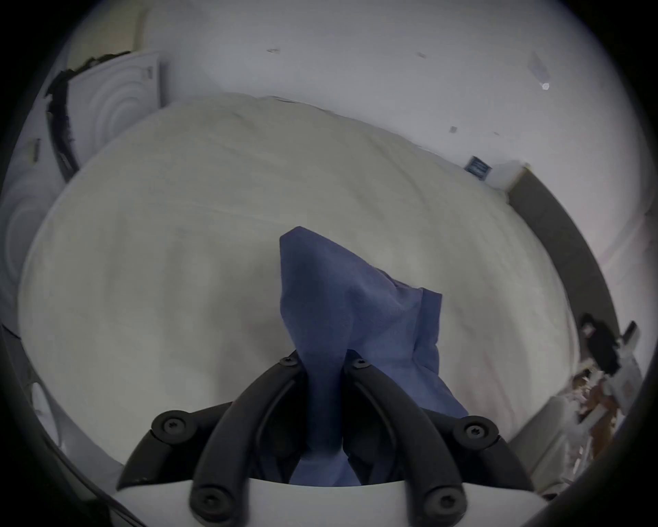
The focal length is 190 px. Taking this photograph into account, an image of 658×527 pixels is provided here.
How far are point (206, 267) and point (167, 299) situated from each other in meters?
0.060

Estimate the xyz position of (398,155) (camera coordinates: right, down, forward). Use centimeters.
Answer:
(23.1, -36.4, 56.4)

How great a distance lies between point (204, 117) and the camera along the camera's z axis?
40.0 centimetres

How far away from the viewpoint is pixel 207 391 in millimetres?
134

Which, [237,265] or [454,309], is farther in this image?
[454,309]

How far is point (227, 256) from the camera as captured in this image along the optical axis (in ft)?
0.693

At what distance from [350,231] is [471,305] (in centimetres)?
25.2

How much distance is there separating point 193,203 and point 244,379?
0.244 meters

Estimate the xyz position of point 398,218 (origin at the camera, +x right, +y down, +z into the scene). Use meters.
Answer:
(0.129, -0.087, 0.343)

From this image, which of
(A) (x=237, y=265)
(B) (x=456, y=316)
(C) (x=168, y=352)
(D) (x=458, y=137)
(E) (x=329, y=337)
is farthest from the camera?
(D) (x=458, y=137)

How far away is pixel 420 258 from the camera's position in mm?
303

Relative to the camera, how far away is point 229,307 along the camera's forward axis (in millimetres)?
183

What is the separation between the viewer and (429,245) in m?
0.330

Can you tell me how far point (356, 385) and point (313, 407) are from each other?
0.031 metres

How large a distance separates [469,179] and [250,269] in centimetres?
110.3

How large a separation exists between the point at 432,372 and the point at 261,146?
1.615 ft

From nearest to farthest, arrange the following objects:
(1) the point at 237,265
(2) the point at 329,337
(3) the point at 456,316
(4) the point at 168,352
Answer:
(2) the point at 329,337 < (4) the point at 168,352 < (1) the point at 237,265 < (3) the point at 456,316

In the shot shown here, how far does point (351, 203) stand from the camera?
1.060 ft

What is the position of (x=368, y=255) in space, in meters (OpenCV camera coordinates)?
(0.056, -0.013, 0.272)

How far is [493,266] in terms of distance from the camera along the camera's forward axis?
1.250 ft

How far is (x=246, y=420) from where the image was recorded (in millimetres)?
46

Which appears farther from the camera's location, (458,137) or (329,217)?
(458,137)

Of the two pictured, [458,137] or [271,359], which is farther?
[458,137]
